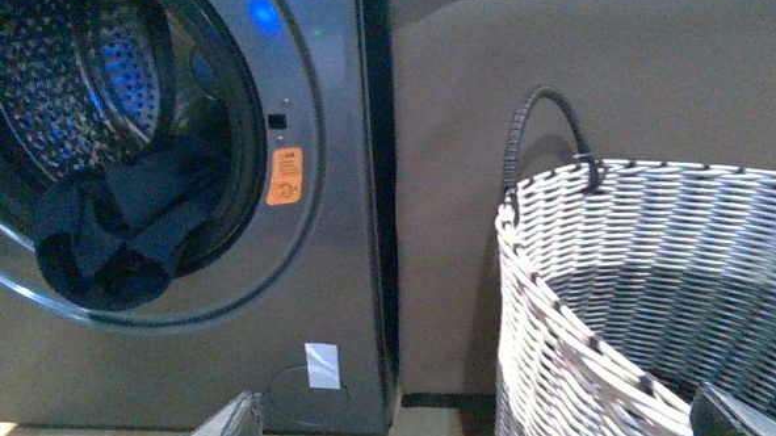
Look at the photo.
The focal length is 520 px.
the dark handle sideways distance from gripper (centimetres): right 10.4
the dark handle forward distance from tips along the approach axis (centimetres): 42.6
